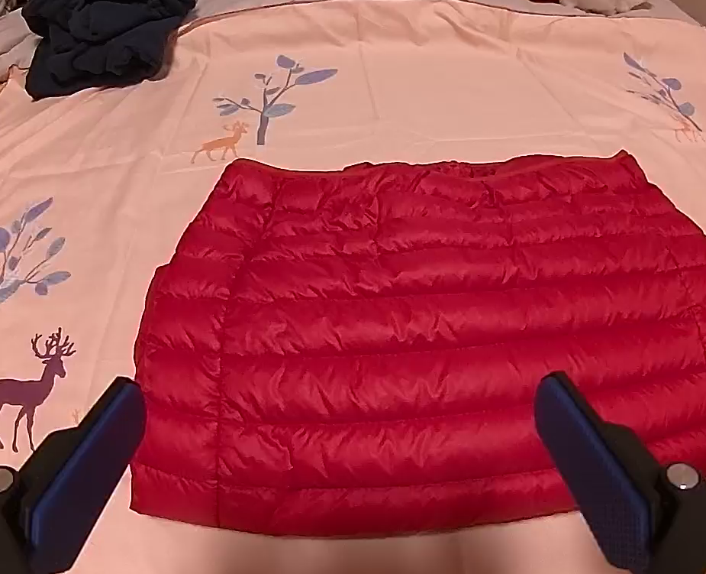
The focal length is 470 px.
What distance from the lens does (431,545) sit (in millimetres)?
240

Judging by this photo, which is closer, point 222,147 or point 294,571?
point 294,571

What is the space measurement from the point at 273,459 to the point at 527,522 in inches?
6.06

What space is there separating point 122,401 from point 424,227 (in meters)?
0.22

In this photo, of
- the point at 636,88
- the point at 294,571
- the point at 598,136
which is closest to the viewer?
the point at 294,571

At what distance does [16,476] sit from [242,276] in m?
0.23

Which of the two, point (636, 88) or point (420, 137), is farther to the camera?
point (636, 88)

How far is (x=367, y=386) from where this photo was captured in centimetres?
23.5

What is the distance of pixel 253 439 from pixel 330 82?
0.50 metres

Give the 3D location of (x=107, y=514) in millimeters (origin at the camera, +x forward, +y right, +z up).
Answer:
(248, -155, -150)

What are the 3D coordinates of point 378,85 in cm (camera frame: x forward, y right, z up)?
(58.2, 3.4, 26.5)

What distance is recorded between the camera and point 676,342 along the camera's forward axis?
0.791ft

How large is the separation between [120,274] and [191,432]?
211 mm

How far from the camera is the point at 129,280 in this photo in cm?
38.0

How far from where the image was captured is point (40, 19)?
571mm

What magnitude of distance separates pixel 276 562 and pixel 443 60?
0.65 m

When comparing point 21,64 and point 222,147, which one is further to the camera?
point 21,64

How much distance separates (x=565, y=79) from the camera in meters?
0.59

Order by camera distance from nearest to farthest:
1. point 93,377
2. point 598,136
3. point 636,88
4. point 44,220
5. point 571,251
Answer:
point 571,251
point 93,377
point 44,220
point 598,136
point 636,88

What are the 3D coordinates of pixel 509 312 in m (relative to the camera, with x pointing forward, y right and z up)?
(0.246, 0.085, -0.015)

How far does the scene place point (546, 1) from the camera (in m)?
0.69

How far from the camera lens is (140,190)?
458 mm

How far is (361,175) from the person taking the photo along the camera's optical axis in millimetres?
341
